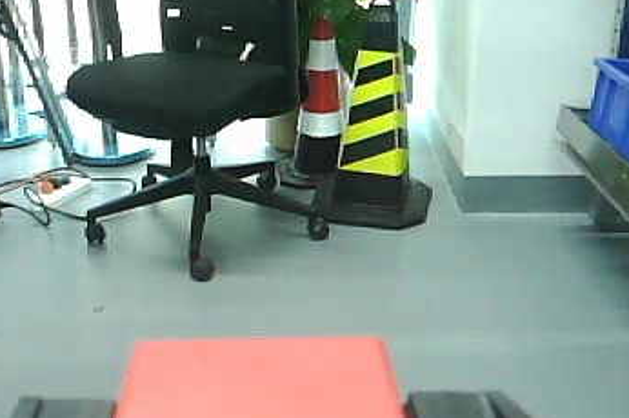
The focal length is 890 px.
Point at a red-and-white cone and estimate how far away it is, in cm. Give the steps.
Pixel: (320, 120)
Opposite edges: (313, 175), (333, 33)
Size in the image = √((333 - 313)² + (175 - 33)²) = 143 px
Physical size ≈ 43.2 cm
Depth = focal length · physical size / size in the image = 890 · 43.2 / 143 = 268.9 cm
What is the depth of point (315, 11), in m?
2.531
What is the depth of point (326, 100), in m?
2.675
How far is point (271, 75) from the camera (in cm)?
219.9
